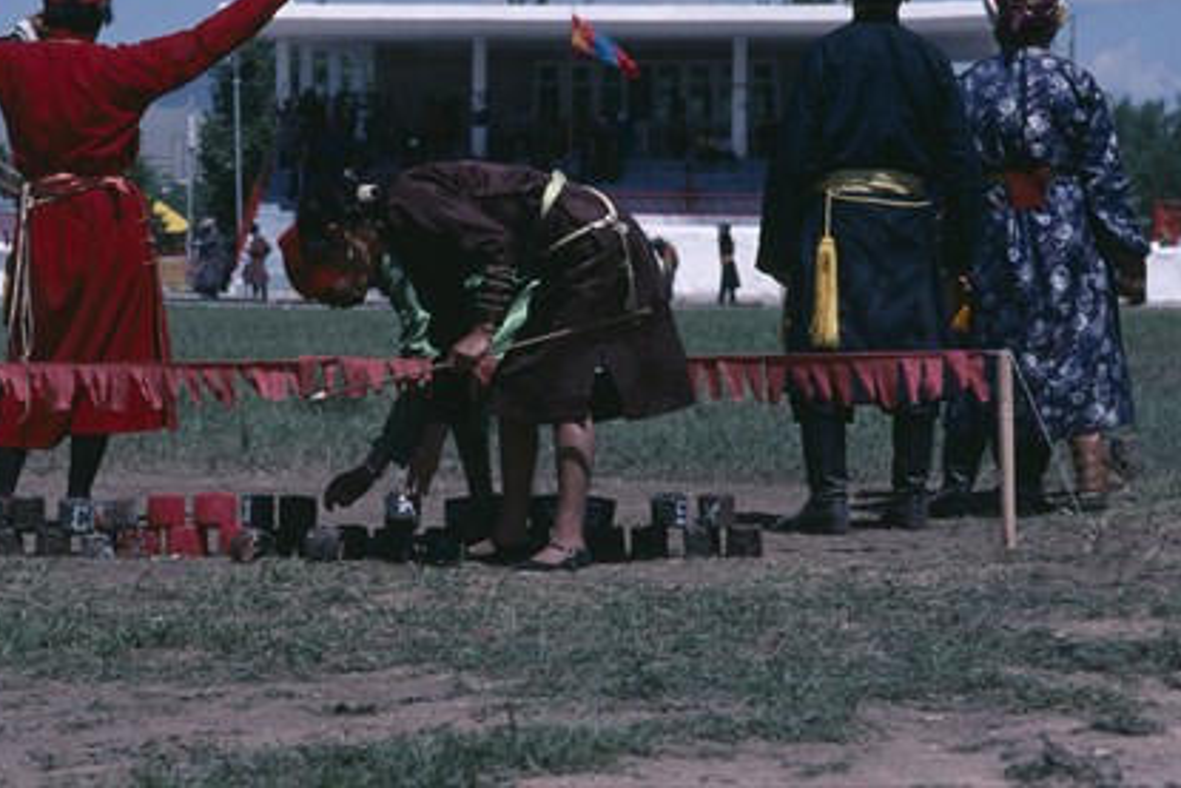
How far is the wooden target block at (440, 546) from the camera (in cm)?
1804.7
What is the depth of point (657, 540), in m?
18.422
